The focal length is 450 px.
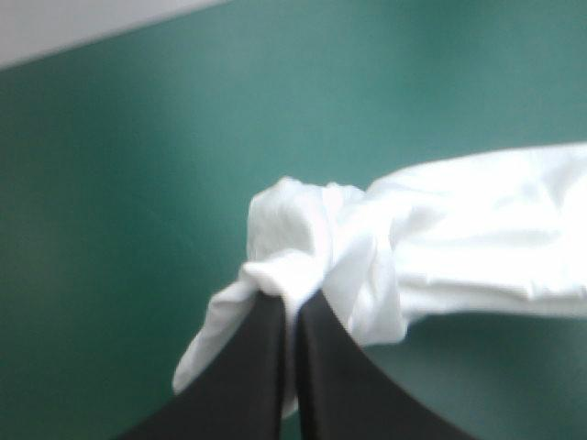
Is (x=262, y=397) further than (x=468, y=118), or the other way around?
(x=468, y=118)

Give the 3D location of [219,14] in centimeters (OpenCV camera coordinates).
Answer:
(-8.9, -23.3, 57.8)

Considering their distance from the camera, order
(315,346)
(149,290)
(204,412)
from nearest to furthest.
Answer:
(204,412)
(315,346)
(149,290)

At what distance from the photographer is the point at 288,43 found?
558mm

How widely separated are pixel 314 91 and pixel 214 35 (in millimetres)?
149

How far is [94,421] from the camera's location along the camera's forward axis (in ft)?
1.31

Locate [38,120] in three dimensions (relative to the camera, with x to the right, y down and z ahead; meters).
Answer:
(-0.285, -0.087, 0.519)

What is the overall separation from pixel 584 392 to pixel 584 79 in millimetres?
351

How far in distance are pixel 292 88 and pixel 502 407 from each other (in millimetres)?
382

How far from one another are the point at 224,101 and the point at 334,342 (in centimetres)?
46.9

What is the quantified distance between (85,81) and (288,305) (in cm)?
52.3

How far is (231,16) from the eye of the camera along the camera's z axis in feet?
1.89

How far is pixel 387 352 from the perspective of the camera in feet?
1.33

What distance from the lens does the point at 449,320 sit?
409 millimetres

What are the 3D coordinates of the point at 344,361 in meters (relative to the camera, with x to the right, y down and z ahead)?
(0.010, 0.029, 0.080)

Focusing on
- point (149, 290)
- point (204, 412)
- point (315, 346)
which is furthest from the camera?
point (149, 290)

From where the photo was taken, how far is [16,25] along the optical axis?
0.57 metres

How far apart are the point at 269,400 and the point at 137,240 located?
1.381 feet

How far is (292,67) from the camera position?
54.5 centimetres

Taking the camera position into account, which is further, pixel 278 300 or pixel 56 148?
pixel 56 148

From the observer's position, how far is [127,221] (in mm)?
469

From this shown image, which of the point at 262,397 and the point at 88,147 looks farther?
the point at 88,147

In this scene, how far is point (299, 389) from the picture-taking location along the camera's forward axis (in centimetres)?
10.4
